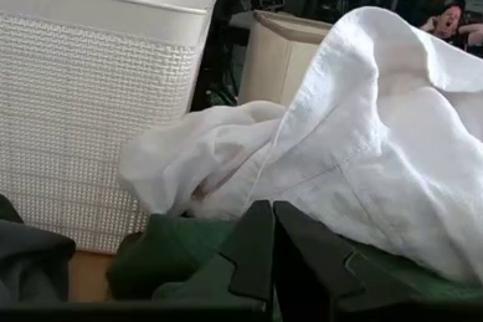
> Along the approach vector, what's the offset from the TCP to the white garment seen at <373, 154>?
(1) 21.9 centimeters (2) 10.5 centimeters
2
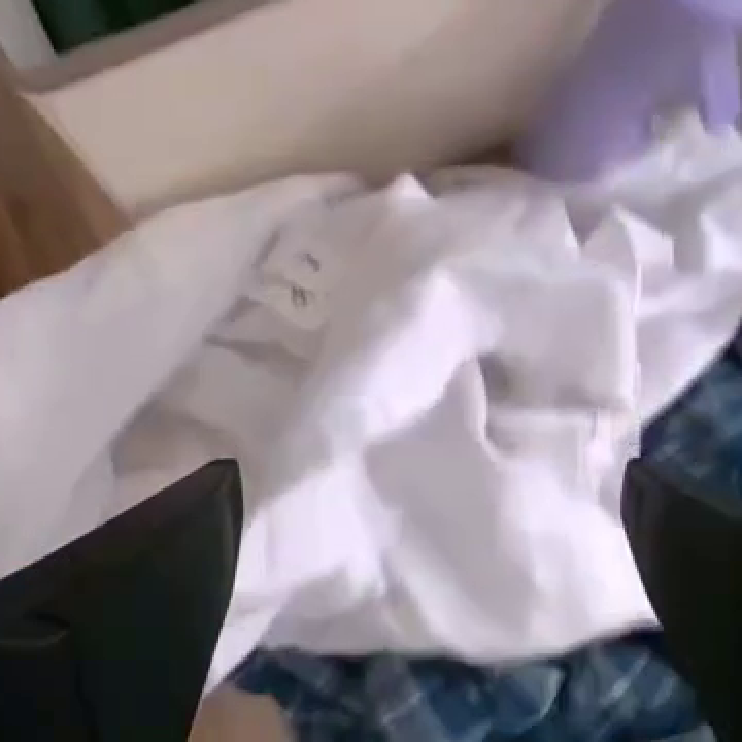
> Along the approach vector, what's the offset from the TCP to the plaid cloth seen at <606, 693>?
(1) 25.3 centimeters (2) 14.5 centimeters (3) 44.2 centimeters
2
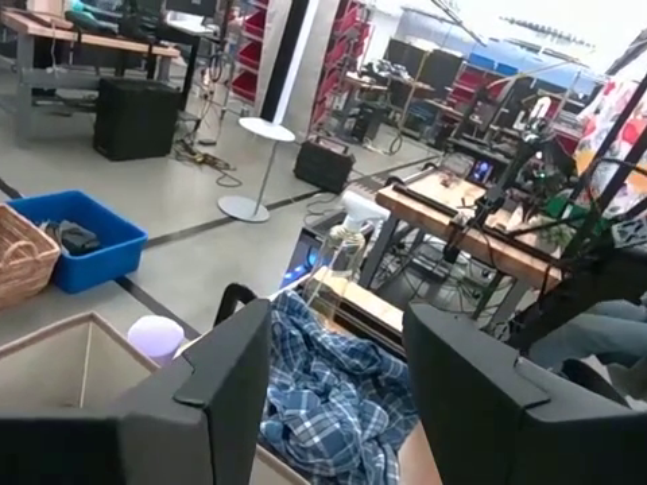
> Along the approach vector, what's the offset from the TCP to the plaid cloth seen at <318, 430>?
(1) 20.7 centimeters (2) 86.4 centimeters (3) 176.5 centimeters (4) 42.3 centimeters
1
